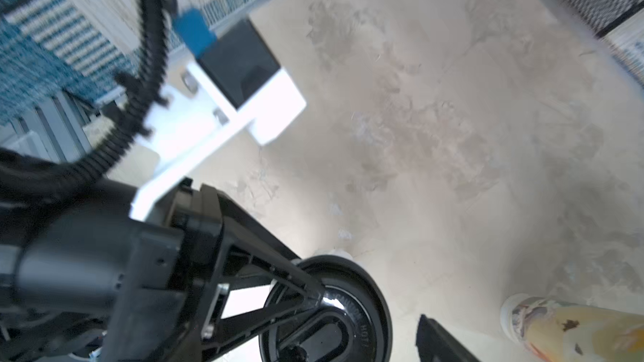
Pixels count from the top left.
Q: Can you tell me the distance from the gripper's fingers to the black domed plastic lid at (328,335), in cm? Just the number.
A: 6.4
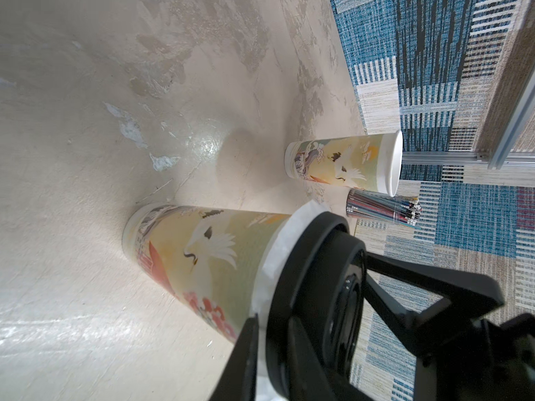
Q: Can you tell me the distance from the gripper's fingers to the black domed plastic lid at (299,281), in cm? Just the number.
A: 2.3
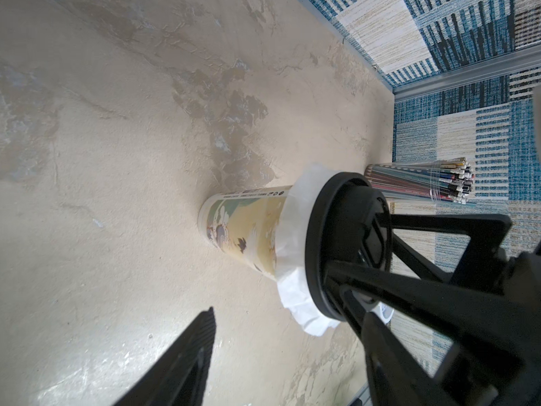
Q: Can you tell me the distance from the gripper's fingers to the black lid at (341,222), in cm? Just the number.
A: 6.4
